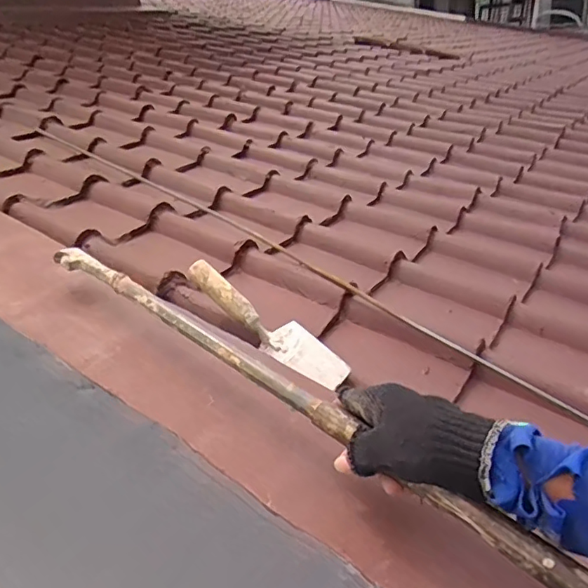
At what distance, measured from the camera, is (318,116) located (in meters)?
2.024

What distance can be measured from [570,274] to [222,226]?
2.425 ft

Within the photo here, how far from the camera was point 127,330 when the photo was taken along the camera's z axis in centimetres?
64.6

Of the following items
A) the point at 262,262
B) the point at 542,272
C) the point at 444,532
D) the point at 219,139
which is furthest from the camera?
the point at 219,139

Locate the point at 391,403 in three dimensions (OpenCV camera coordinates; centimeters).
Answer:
(8.0, 9.0, 43.2)

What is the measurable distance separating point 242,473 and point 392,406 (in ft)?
0.524

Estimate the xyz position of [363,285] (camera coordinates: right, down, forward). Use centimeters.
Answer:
(13.2, -1.5, 100.8)

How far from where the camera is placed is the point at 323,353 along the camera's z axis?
0.708 metres

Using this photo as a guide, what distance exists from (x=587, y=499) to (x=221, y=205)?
104.5cm

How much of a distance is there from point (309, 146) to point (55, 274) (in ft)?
3.826

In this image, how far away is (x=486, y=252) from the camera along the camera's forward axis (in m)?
1.136

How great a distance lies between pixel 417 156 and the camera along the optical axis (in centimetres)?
174.7

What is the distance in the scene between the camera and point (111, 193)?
1191 millimetres

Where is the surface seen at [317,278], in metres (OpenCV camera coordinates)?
(0.041, -0.027, 0.918)

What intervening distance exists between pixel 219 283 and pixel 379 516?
1.271 ft

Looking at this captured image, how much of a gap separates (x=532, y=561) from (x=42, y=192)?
112.9 cm

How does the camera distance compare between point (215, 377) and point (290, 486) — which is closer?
point (290, 486)

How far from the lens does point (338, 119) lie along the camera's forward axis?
6.444ft

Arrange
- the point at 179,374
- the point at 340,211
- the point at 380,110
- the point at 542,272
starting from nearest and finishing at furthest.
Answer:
the point at 179,374 → the point at 542,272 → the point at 340,211 → the point at 380,110

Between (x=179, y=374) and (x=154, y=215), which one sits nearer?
(x=179, y=374)

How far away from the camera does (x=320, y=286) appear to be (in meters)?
0.910

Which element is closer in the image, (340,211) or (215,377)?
(215,377)

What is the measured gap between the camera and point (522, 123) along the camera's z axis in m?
2.315
